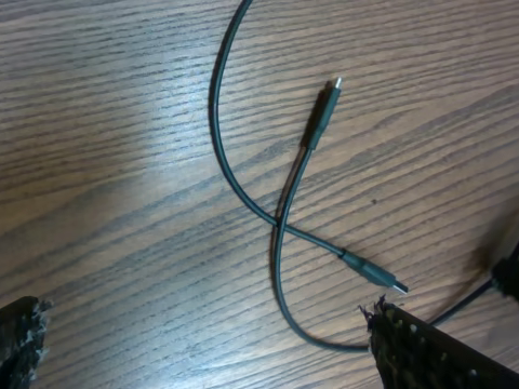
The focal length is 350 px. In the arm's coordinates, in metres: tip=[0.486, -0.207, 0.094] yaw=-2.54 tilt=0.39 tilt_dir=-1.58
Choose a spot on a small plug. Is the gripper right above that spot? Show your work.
Small plug: pixel (371, 271)
Where the gripper would land: (169, 233)
Offset right in the image ≈ 0.123 m
Offset up in the image ≈ -0.029 m
Image right, in the arm's axes = (cos(yaw), sin(yaw)) = (cos(-2.54), sin(-2.54)) = (-0.824, -0.566)
Image up, in the arm's axes = (-sin(yaw), cos(yaw)) = (0.566, -0.824)
Move = offset right × image right + offset up × image up = 0.123 × (-0.824, -0.566) + (-0.029) × (0.566, -0.824) = (-0.118, -0.046) m
Goal = tip + move = (0.486, -0.207) + (-0.118, -0.046) = (0.368, -0.253) m
Length of the move = √((-0.118)² + (-0.046)²) = 0.127 m
Lined up (within 0.02 m)? 0.127 ≥ 0.02, so no
